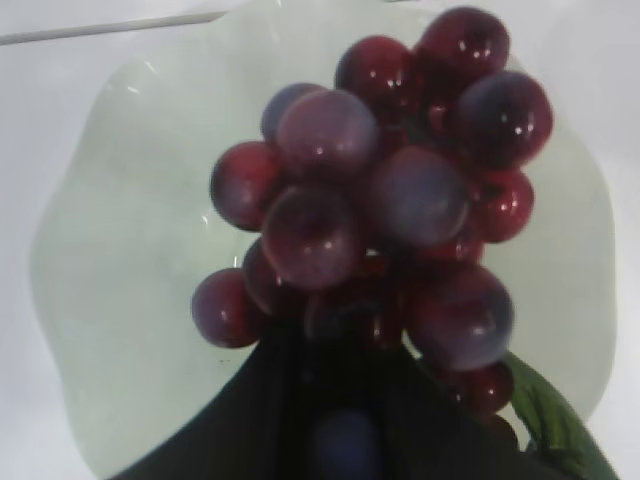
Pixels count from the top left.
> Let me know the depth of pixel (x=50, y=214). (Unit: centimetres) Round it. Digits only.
23
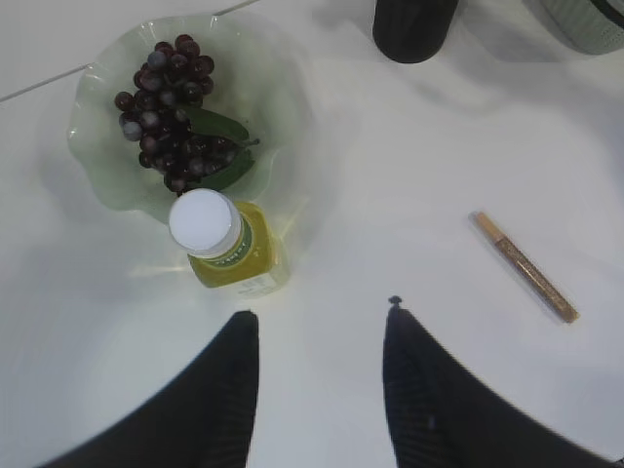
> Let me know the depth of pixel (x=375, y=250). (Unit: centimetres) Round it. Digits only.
48
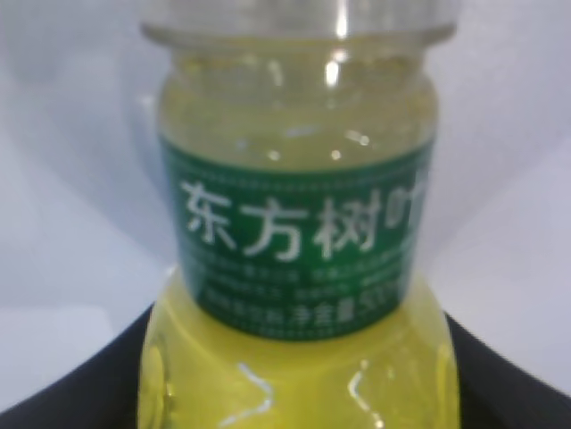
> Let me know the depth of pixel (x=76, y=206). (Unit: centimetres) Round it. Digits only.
11
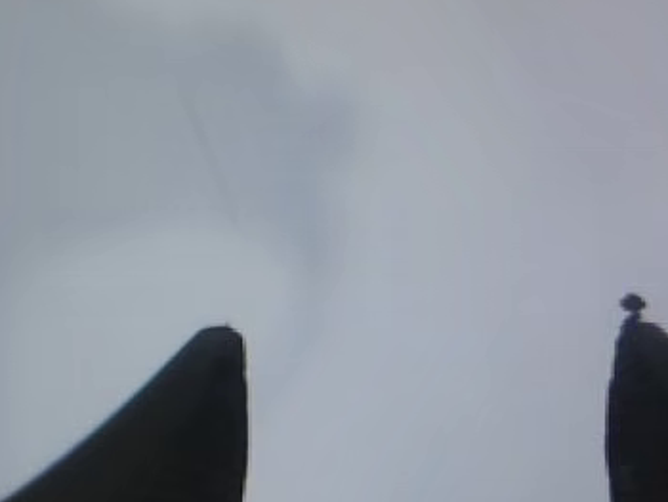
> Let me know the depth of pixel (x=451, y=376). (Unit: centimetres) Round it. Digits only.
32
